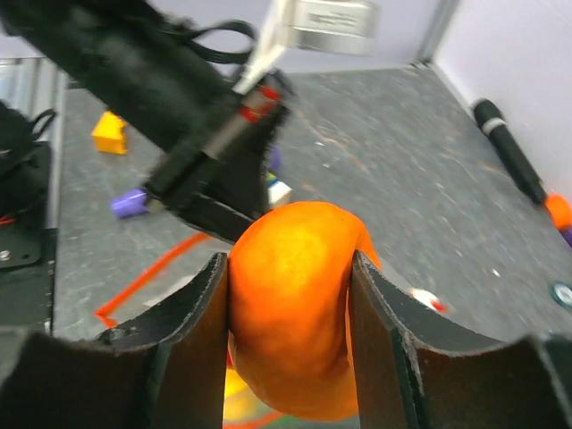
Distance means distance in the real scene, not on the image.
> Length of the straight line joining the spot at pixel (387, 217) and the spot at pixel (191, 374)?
0.506 m
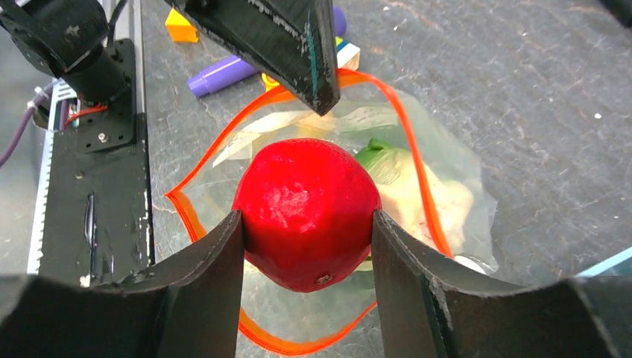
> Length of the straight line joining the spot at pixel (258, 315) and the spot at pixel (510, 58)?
0.465 m
